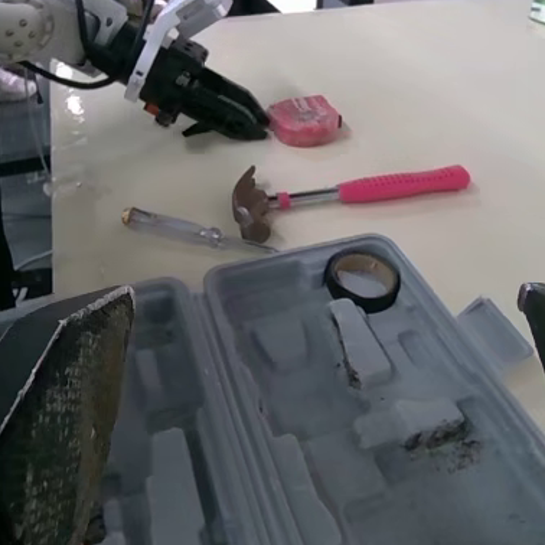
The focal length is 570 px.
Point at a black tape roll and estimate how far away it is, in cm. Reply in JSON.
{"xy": [352, 261], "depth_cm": 34.3}
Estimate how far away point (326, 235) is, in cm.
39.5
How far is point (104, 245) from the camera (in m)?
0.38
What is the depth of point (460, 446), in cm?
25.6
